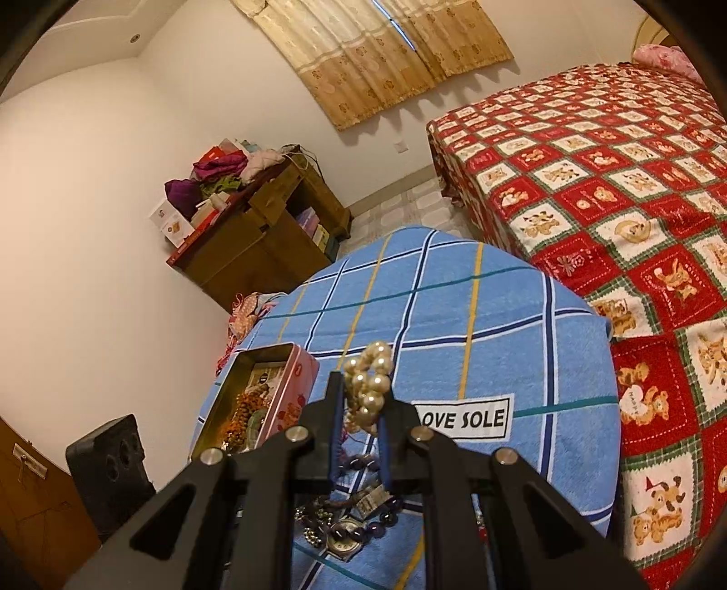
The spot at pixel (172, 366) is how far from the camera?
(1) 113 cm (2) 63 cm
(1) 113 cm
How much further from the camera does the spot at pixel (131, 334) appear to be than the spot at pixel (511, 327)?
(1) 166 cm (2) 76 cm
(2) 76 cm
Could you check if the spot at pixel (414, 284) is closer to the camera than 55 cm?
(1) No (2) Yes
(2) Yes
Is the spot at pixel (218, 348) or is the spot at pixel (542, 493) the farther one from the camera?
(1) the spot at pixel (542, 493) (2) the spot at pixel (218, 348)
(2) the spot at pixel (218, 348)
